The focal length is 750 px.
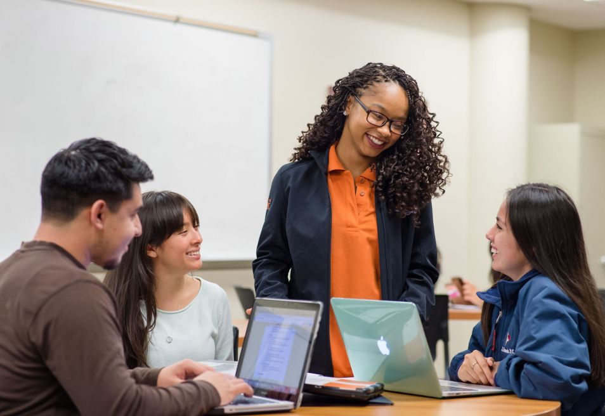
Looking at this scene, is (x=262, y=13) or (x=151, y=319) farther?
(x=262, y=13)

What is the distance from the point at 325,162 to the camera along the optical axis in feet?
7.45

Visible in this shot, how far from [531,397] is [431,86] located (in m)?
4.26

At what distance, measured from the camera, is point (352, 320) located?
183 cm

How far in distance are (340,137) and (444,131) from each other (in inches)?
145

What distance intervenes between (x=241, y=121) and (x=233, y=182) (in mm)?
392

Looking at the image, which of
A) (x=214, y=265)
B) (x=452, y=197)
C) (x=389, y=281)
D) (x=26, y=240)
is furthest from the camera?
(x=452, y=197)

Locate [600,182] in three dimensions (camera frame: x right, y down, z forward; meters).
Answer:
(2.52, -0.22, 6.32)

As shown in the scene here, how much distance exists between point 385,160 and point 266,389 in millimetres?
889

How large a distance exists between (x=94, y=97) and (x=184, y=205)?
189cm

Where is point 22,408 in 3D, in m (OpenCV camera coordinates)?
(-0.51, 0.37, 1.36)

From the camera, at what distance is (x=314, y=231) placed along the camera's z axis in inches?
85.9

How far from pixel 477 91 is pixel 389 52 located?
90 cm

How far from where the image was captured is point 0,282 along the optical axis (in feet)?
4.58

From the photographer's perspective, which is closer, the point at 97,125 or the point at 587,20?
the point at 97,125

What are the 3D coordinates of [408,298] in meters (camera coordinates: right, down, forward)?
(0.30, 0.26, 2.15)

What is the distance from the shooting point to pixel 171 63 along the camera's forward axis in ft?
14.4

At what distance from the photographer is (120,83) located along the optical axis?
4184mm

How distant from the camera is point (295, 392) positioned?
1600 millimetres

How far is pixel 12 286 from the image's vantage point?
1363mm

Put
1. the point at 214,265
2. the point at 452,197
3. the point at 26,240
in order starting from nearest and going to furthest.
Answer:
the point at 26,240, the point at 214,265, the point at 452,197

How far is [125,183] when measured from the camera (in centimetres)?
149
